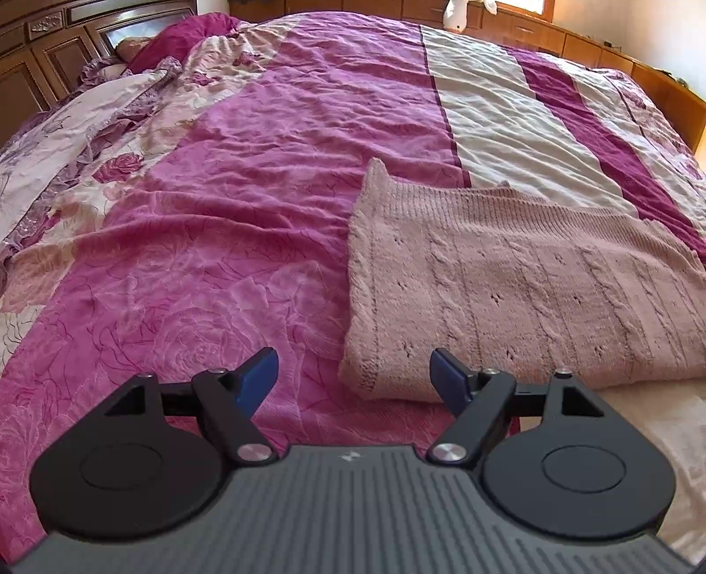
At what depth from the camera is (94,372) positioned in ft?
0.623

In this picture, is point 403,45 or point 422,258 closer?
point 422,258

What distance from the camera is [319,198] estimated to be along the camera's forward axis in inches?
13.24

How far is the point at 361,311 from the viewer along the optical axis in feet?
0.701

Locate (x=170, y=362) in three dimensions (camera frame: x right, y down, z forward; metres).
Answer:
(-0.130, 0.061, 0.205)

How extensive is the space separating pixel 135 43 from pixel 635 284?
1.406m

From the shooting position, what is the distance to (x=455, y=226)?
0.296m

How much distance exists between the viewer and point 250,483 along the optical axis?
0.163 feet

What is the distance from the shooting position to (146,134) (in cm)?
47.6

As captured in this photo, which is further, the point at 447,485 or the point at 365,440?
the point at 365,440

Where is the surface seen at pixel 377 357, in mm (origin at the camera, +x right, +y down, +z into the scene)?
(15, 48, 191)

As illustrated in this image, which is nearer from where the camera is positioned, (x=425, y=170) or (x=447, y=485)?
(x=447, y=485)

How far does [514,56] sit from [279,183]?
955mm

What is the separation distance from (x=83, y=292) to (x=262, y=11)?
2.297 meters

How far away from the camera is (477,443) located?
6.2 centimetres

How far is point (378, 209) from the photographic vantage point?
29.6cm

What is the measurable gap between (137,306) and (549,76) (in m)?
1.102
